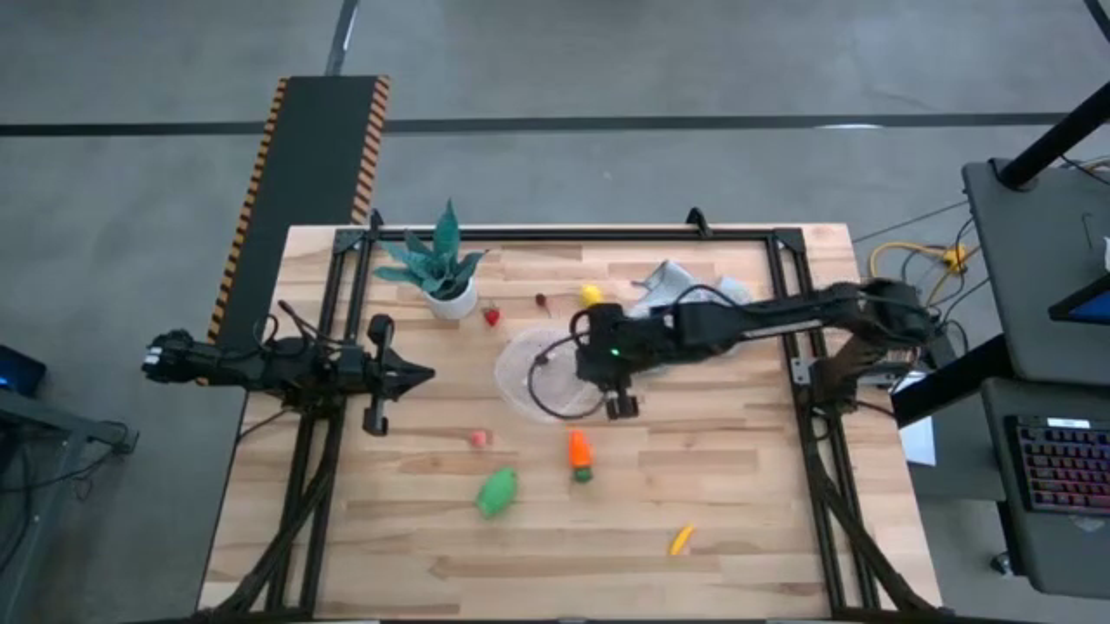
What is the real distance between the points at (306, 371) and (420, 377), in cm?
16.2
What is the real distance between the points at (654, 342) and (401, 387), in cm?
40.4
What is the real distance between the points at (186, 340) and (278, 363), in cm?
23.3
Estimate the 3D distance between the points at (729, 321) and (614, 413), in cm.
23.1
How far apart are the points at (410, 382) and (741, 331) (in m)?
0.49
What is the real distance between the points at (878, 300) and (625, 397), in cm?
36.7
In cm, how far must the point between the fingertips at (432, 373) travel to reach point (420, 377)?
2.0
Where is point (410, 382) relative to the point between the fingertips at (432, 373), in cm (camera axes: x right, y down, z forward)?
-3.4, 1.3, -0.4
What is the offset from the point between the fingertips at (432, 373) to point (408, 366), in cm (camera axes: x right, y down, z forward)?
-3.7, -1.1, -0.5
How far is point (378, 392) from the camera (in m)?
0.83
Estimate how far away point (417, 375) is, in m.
0.85
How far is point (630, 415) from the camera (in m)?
0.84
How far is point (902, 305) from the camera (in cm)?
67.6
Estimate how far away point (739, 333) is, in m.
0.70
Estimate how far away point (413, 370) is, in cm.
85.5
